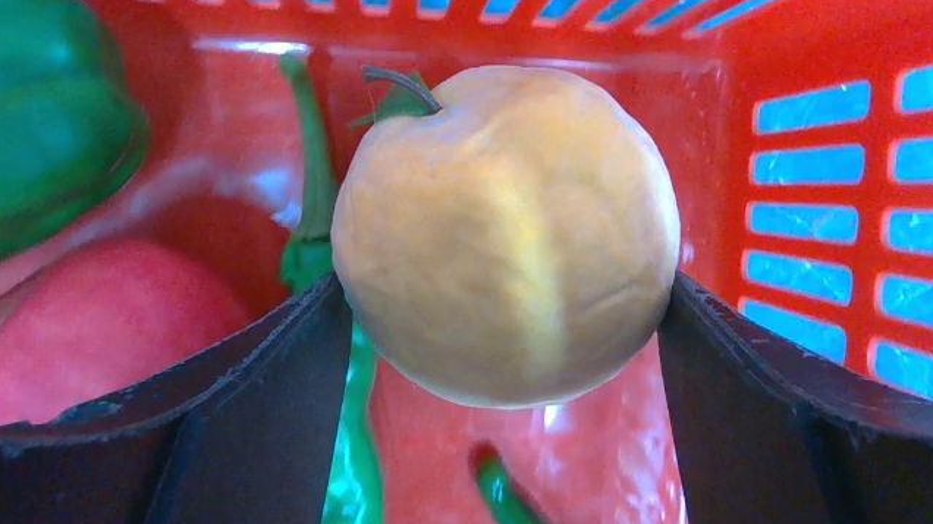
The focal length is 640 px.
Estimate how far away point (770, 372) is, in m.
0.09
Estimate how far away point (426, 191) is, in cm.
11.0
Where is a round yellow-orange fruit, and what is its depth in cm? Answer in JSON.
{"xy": [505, 228], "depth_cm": 10.8}
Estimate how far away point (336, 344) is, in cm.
12.7
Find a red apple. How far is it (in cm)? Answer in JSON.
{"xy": [125, 306], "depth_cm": 11.9}
